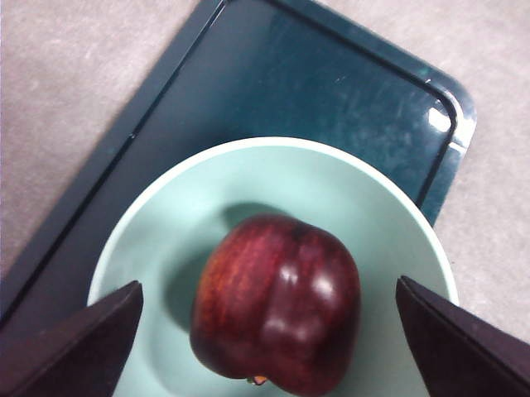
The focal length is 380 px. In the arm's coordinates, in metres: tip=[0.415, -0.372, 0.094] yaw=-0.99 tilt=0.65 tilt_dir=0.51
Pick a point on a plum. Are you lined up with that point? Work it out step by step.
Plum: pixel (277, 306)
Where the gripper would land if lowered straight down: (272, 290)
Error right in the image ≈ 0.001 m
Error up in the image ≈ -0.006 m
Image right, in the arm's axes = (cos(yaw), sin(yaw)) = (cos(-0.99), sin(-0.99)) = (0.549, -0.836)
Image up, in the arm's axes = (-sin(yaw), cos(yaw)) = (0.836, 0.549)
Move = error right × image right + error up × image up = 0.001 × (0.549, -0.836) + (-0.006) × (0.836, 0.549) = (-0.004, -0.004) m
New position = tip + move = (0.415, -0.372) + (-0.004, -0.004) = (0.411, -0.376) m
Length of the move = √((-0.004)² + (-0.004)²) = 0.006 m
Lined up (within 0.02 m)? 0.006 < 0.02, so yes
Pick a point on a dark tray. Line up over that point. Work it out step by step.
Dark tray: pixel (290, 75)
Where the gripper would land if lowered straight down: (272, 290)
Error right in the image ≈ 0.012 m
Error up in the image ≈ 0.117 m
Image right, in the arm's axes = (cos(yaw), sin(yaw)) = (cos(-0.99), sin(-0.99)) = (0.549, -0.836)
Image up, in the arm's axes = (-sin(yaw), cos(yaw)) = (0.836, 0.549)
Move = error right × image right + error up × image up = 0.012 × (0.549, -0.836) + 0.117 × (0.836, 0.549) = (0.104, 0.054) m
New position = tip + move = (0.415, -0.372) + (0.104, 0.054) = (0.519, -0.318) m
Length of the move = √(0.104² + 0.054²) = 0.117 m
Lined up to begin with (within 0.02 m)? 0.117 ≥ 0.02, so no
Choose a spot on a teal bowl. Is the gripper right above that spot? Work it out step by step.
Teal bowl: pixel (248, 178)
Where the gripper would land if lowered straight down: (272, 290)
Error right in the image ≈ -0.009 m
Error up in the image ≈ 0.048 m
Image right, in the arm's axes = (cos(yaw), sin(yaw)) = (cos(-0.99), sin(-0.99)) = (0.549, -0.836)
Image up, in the arm's axes = (-sin(yaw), cos(yaw)) = (0.836, 0.549)
Move = error right × image right + error up × image up = -0.009 × (0.549, -0.836) + 0.048 × (0.836, 0.549) = (0.035, 0.034) m
New position = tip + move = (0.415, -0.372) + (0.035, 0.034) = (0.450, -0.338) m
Length of the move = √(0.035² + 0.034²) = 0.049 m
Lined up (within 0.02 m)? 0.049 ≥ 0.02, so no
